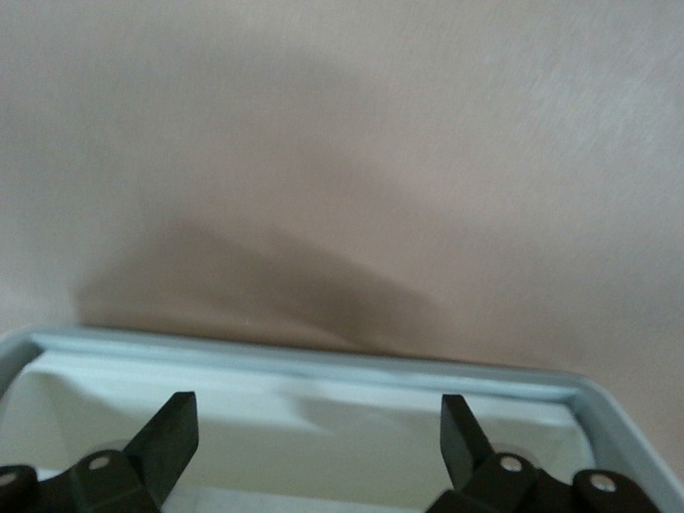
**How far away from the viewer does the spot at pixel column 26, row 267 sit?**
approximately 207 millimetres

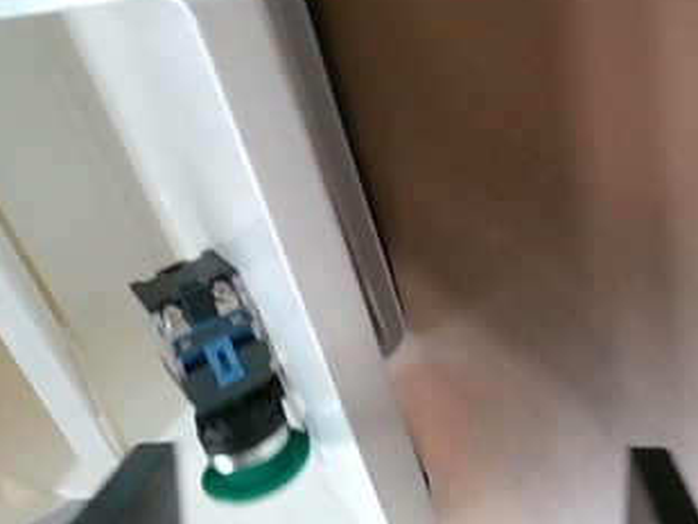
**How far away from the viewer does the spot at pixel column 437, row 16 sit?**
approximately 269 millimetres

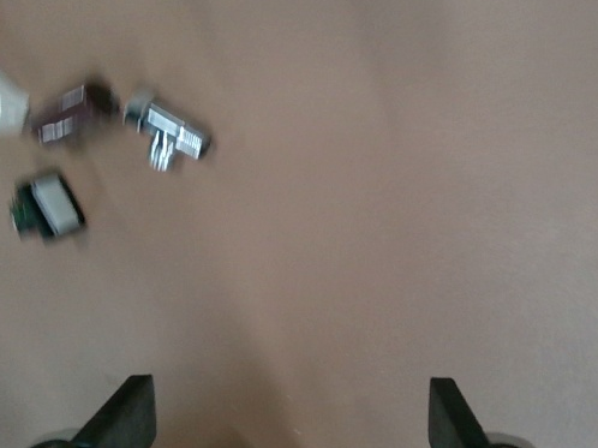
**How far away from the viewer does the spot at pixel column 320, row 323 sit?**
approximately 353 millimetres

